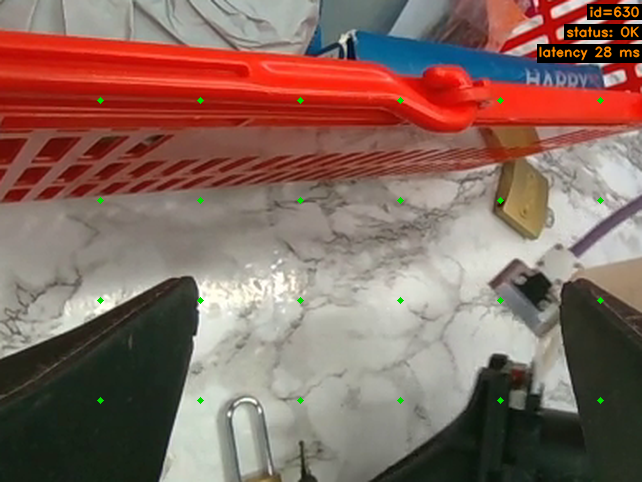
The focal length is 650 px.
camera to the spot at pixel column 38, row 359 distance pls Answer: 0.103 meters
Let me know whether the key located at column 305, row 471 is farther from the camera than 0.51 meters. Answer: no
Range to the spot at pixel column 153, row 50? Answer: 0.137 meters
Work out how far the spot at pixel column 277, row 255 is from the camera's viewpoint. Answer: 0.428 meters
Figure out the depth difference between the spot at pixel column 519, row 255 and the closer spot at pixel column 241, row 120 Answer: 0.396 meters
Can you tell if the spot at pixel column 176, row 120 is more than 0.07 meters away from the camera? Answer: yes
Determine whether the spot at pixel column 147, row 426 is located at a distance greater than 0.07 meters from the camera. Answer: yes
